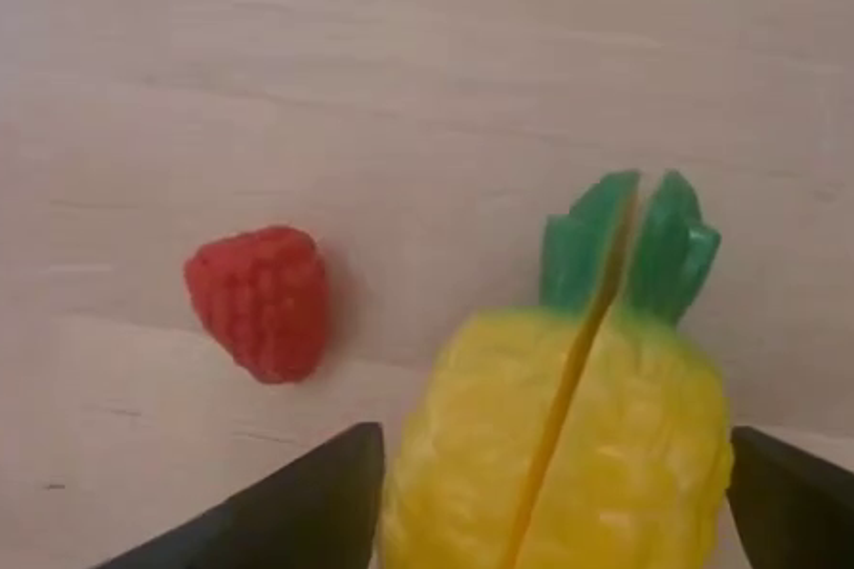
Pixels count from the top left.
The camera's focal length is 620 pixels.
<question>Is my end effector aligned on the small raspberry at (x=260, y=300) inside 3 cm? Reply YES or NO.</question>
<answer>NO</answer>
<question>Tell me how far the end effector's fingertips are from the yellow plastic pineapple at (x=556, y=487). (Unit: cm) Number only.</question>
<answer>2.9</answer>
